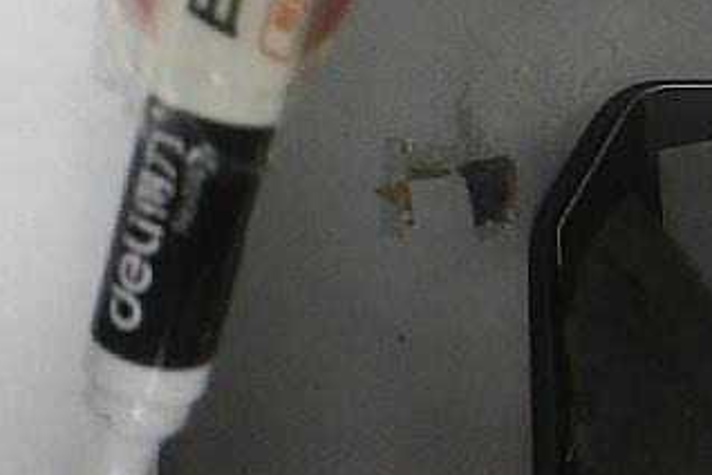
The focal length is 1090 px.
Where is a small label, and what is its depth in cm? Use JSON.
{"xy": [191, 182], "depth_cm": 11.5}
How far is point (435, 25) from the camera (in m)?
1.080
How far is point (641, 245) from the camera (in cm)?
10.8
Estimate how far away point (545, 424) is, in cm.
95.5
